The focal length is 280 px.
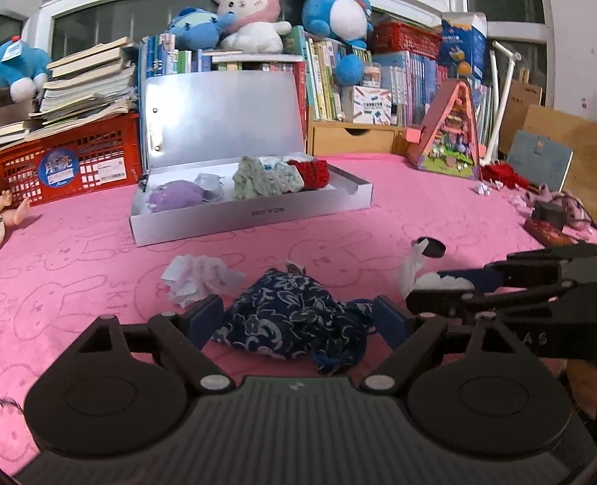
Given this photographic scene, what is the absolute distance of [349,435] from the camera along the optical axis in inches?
1.70

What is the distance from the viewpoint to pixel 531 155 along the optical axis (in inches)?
22.41

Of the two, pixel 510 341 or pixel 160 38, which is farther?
pixel 160 38

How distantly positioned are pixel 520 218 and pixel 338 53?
0.568m

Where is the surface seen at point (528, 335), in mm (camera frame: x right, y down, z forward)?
(105, 46, 89)

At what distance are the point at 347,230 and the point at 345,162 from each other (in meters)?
0.356

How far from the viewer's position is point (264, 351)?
0.469 ft

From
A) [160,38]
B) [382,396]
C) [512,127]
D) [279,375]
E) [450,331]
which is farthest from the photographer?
[512,127]

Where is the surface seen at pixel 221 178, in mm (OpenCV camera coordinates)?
(-131, -96, 454)

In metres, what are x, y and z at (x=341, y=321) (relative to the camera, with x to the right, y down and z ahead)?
(0.024, 0.047, 0.146)

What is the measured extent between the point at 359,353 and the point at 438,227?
0.824 ft

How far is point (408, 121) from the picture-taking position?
0.699 metres

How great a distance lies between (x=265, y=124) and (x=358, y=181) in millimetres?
264

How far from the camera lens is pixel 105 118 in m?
0.366

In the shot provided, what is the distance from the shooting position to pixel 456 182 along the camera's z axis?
1.793 ft

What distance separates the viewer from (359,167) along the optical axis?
59.1 cm

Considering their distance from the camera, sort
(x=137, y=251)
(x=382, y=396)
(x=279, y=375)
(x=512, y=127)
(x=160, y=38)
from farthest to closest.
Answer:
1. (x=512, y=127)
2. (x=160, y=38)
3. (x=137, y=251)
4. (x=279, y=375)
5. (x=382, y=396)

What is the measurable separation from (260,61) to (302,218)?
0.420 m

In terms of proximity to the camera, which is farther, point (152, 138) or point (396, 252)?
point (152, 138)

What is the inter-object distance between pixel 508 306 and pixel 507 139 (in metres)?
0.905

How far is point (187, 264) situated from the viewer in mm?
180

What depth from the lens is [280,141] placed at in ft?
1.810

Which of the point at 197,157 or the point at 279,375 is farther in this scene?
the point at 197,157
